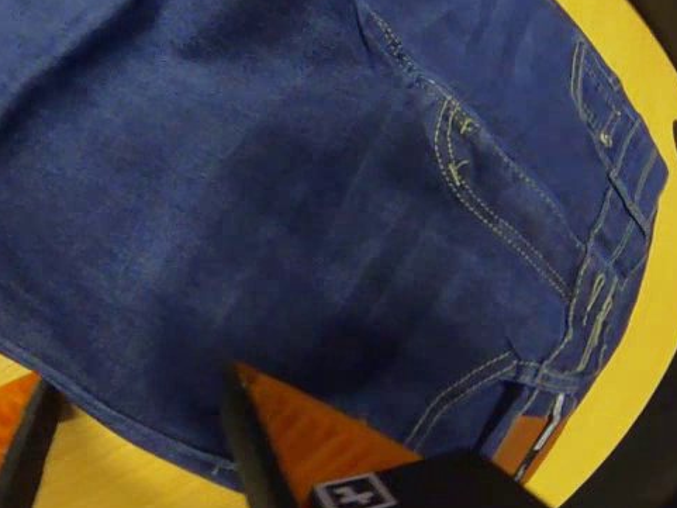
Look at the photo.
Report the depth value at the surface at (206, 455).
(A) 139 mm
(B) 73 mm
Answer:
(A) 139 mm
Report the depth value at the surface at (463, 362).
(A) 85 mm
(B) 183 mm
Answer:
(B) 183 mm
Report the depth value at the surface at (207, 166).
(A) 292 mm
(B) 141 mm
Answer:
(B) 141 mm
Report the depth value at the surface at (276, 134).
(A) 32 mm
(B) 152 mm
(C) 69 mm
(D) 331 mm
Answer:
(B) 152 mm
